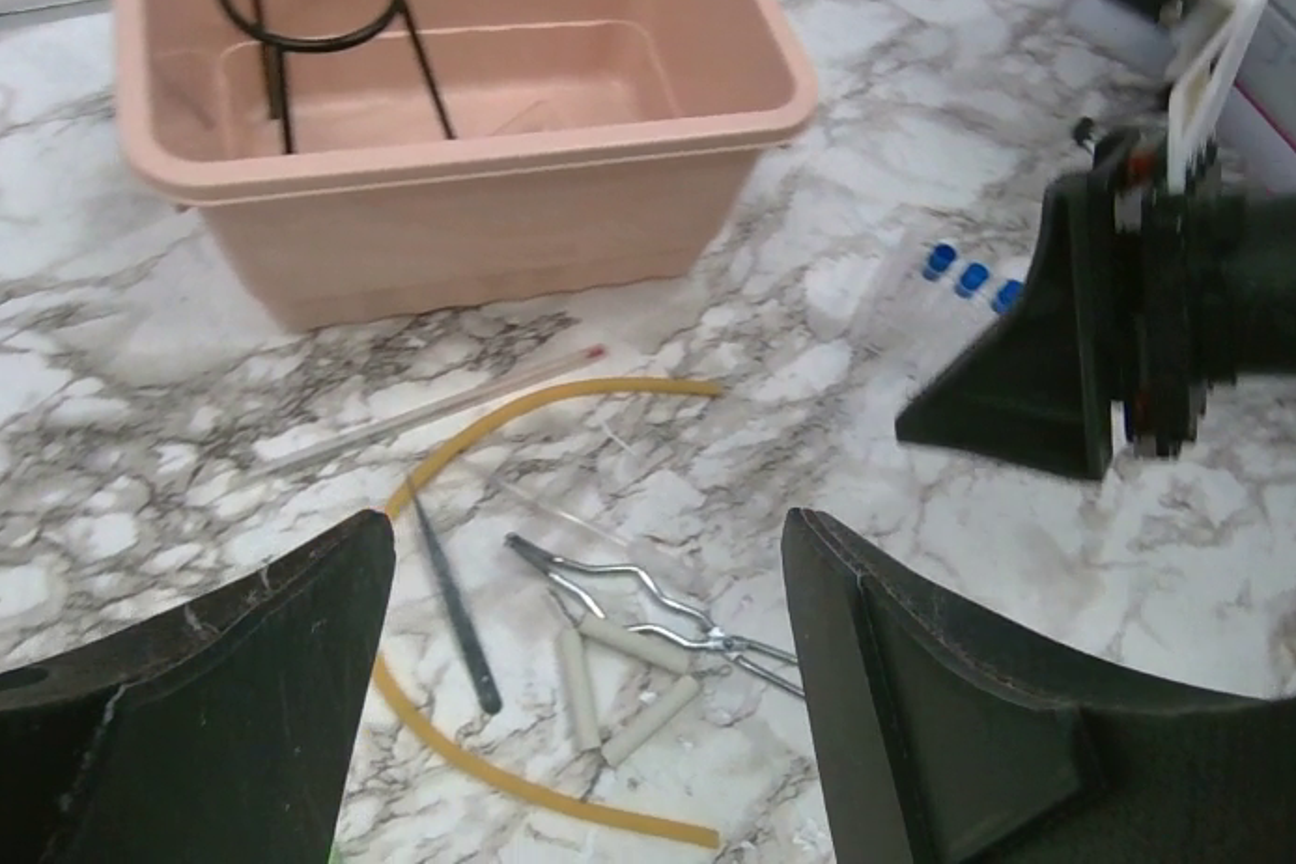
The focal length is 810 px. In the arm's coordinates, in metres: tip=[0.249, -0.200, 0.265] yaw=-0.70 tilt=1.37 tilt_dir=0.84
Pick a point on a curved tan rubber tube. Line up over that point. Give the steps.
Curved tan rubber tube: at (505, 780)
Going straight down, the gripper lands at: (523, 725)
Gap right in the image ≈ -0.007 m
Gap up in the image ≈ -0.024 m
Image right, in the arm's axes = (cos(yaw), sin(yaw)) = (cos(-0.70), sin(-0.70)) = (0.765, -0.644)
Image up, in the arm's axes = (-sin(yaw), cos(yaw)) = (0.644, 0.765)
Move = gap right × image right + gap up × image up = -0.007 × (0.765, -0.644) + (-0.024) × (0.644, 0.765) = (-0.021, -0.014) m
Goal = tip + move = (0.249, -0.200) + (-0.021, -0.014) = (0.228, -0.214) m
Distance to move = √((-0.021)² + (-0.014)²) = 0.025 m
Lined up to begin with (within 0.02 m)? 0.025 ≥ 0.02, so no
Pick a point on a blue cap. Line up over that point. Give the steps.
Blue cap: at (972, 277)
Going straight down, the gripper lands at: (523, 725)
Gap right in the image ≈ 0.212 m
Gap up in the image ≈ 0.209 m
Image right, in the arm's axes = (cos(yaw), sin(yaw)) = (cos(-0.70), sin(-0.70)) = (0.765, -0.644)
Image up, in the arm's axes = (-sin(yaw), cos(yaw)) = (0.644, 0.765)
Move = gap right × image right + gap up × image up = 0.212 × (0.765, -0.644) + 0.209 × (0.644, 0.765) = (0.297, 0.023) m
Goal = tip + move = (0.249, -0.200) + (0.297, 0.023) = (0.546, -0.177) m
Distance to move = √(0.297² + 0.023²) = 0.298 m
Lined up to begin with (within 0.02 m)? 0.298 ≥ 0.02, so no
